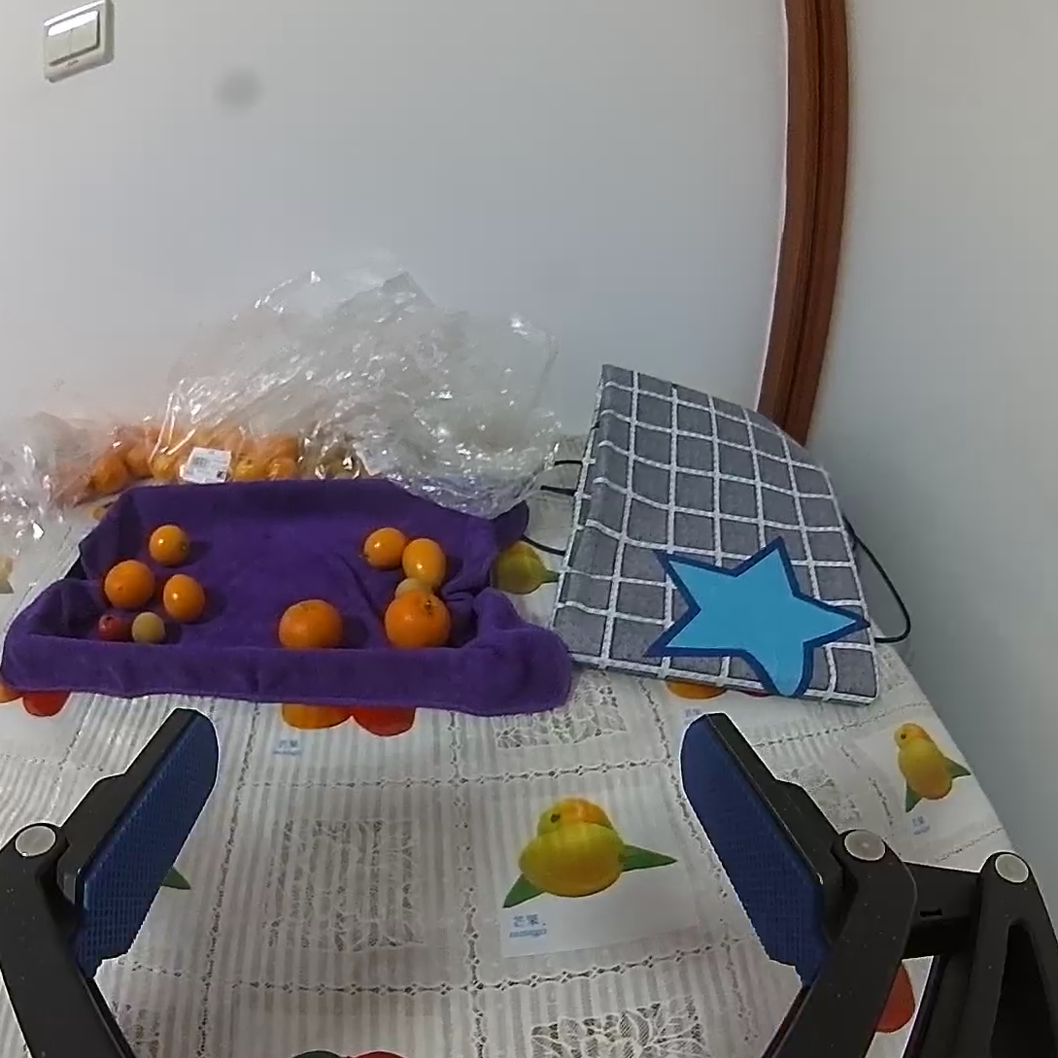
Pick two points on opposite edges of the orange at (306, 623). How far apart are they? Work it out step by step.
Physical size ≈ 4.1 cm
Edges: (279, 623), (341, 623)
Apparent size = 341 − 279 = 62 px
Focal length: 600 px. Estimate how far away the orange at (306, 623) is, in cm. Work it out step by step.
Distance = focal length × physical size / apparent size = 600 × 4.1 / 62 = 39.7 cm
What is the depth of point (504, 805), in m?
0.300
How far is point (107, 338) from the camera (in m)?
0.591
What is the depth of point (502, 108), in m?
0.482
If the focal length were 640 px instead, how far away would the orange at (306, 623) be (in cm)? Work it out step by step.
Distance = focal length × physical size / apparent size = 640 × 4.1 / 62 = 42.3 cm
